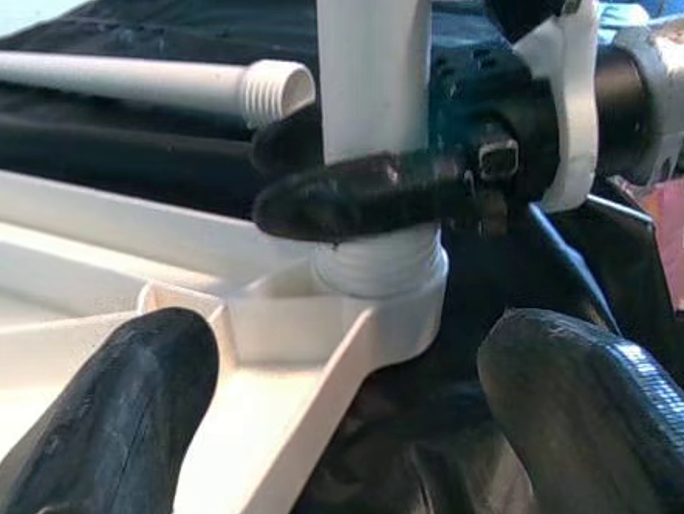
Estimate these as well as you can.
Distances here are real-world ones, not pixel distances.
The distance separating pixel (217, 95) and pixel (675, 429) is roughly 0.33 metres.
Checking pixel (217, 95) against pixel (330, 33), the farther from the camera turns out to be pixel (217, 95).
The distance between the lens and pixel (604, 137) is 0.23 metres.
